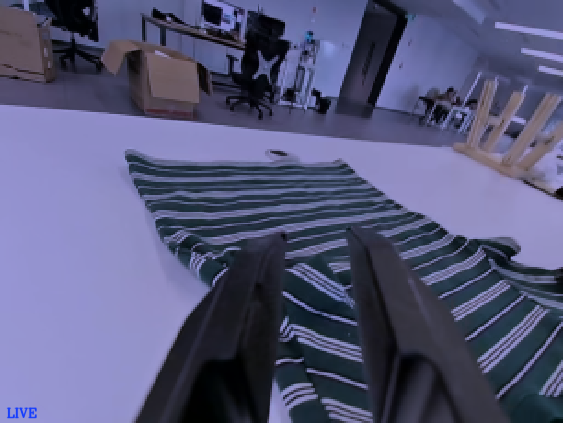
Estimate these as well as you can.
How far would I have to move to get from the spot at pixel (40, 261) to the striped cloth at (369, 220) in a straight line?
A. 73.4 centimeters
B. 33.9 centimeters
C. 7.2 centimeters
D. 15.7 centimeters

B

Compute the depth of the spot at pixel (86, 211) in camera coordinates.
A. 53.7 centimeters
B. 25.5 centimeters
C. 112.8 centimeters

B

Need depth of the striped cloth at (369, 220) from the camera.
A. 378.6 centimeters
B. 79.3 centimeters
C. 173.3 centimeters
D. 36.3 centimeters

D

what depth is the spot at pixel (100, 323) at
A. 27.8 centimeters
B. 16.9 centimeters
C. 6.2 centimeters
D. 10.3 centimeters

B

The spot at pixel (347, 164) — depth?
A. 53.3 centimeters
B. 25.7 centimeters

A

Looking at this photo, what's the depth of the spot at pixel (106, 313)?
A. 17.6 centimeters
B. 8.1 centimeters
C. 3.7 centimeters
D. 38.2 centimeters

A

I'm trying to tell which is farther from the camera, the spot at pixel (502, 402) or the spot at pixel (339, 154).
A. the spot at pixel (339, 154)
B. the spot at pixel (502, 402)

A

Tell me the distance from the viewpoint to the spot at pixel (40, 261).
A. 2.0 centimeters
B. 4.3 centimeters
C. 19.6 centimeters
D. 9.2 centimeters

C

